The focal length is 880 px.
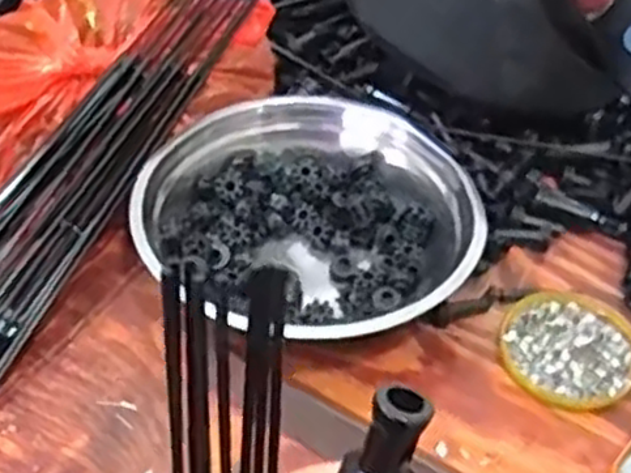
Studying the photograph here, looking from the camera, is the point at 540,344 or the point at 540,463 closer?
the point at 540,463

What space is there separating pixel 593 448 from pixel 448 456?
83 mm

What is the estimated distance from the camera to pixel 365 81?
0.737 meters

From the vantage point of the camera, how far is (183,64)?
65.3 centimetres

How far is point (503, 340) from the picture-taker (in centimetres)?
56.8

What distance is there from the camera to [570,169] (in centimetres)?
67.0

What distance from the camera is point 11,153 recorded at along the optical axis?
0.627 m

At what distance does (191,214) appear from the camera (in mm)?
615

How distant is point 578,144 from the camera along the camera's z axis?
67.9 centimetres

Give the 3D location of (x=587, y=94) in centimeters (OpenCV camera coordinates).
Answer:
(21.1, -11.0, 69.4)

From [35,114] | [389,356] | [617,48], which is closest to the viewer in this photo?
[389,356]

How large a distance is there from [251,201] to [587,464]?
28.1 cm

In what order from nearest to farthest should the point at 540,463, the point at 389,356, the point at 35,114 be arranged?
the point at 540,463
the point at 389,356
the point at 35,114

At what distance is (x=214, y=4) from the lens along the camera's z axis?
683 mm

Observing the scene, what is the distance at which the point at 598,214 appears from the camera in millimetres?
647

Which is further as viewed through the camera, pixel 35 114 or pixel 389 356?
pixel 35 114

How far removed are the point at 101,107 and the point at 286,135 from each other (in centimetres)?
13.3

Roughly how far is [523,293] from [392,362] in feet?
0.342

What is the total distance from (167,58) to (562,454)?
1.262 ft

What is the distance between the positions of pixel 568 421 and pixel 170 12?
410mm

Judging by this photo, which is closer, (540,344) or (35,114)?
(540,344)

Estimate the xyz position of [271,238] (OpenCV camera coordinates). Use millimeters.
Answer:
(-32, 1, 626)

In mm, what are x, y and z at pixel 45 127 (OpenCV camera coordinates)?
(-195, -79, 631)
